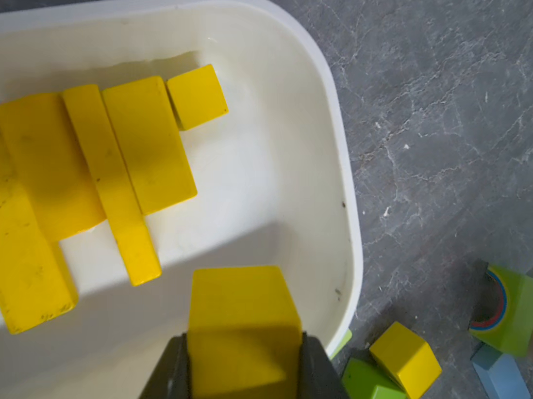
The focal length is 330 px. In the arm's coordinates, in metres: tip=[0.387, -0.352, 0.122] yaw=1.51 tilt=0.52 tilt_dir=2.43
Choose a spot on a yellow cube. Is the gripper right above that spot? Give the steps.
Yellow cube: pixel (242, 303)
Going straight down, the gripper lands at: (241, 357)
Gap right in the picture ≈ 0.001 m
Gap up in the picture ≈ 0.015 m
Picture right, in the arm's axes = (cos(yaw), sin(yaw)) = (cos(1.51), sin(1.51)) = (0.061, 0.998)
Picture up, in the arm's axes = (-sin(yaw), cos(yaw)) = (-0.998, 0.061)
Move = gap right × picture right + gap up × picture up = 0.001 × (0.061, 0.998) + 0.015 × (-0.998, 0.061) = (-0.015, 0.002) m
Goal = tip + move = (0.387, -0.352) + (-0.015, 0.002) = (0.372, -0.350) m
Length of the move = √((-0.015)² + 0.002²) = 0.015 m
Lined up (within 0.02 m)? 0.015 < 0.02, so yes
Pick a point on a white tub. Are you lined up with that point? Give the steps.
White tub: pixel (325, 92)
Going straight down, the gripper lands at: (241, 357)
Gap right in the picture ≈ 0.052 m
Gap up in the picture ≈ 0.080 m
Picture right, in the arm's axes = (cos(yaw), sin(yaw)) = (cos(1.51), sin(1.51)) = (0.061, 0.998)
Picture up, in the arm's axes = (-sin(yaw), cos(yaw)) = (-0.998, 0.061)
Move = gap right × picture right + gap up × picture up = 0.052 × (0.061, 0.998) + 0.080 × (-0.998, 0.061) = (-0.077, 0.057) m
Goal = tip + move = (0.387, -0.352) + (-0.077, 0.057) = (0.310, -0.295) m
Length of the move = √((-0.077)² + 0.057²) = 0.096 m
Lined up (within 0.02 m)? 0.096 ≥ 0.02, so no
